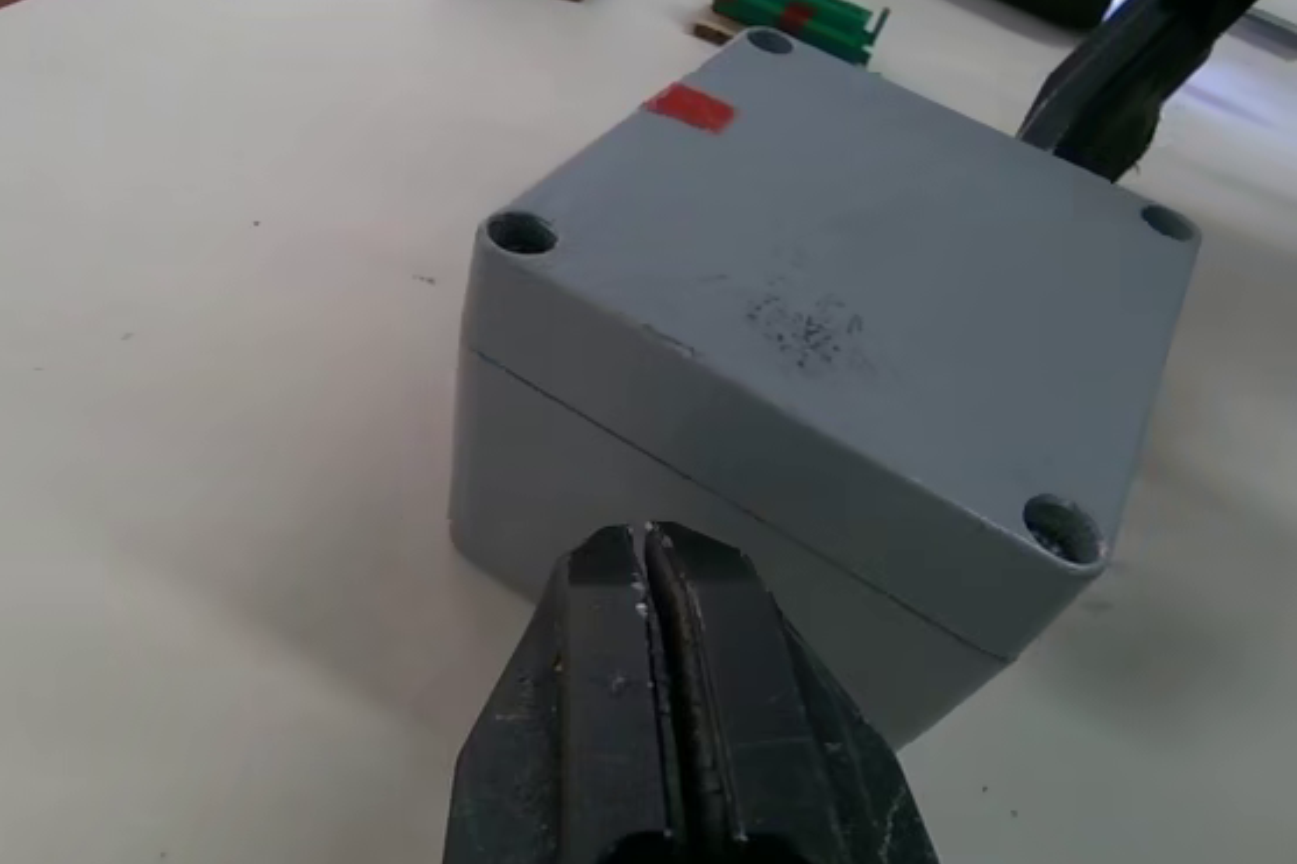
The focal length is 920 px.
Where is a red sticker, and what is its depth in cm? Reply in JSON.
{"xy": [683, 103], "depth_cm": 12.4}
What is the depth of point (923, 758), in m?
0.13
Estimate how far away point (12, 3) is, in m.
0.21
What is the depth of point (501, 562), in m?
0.13
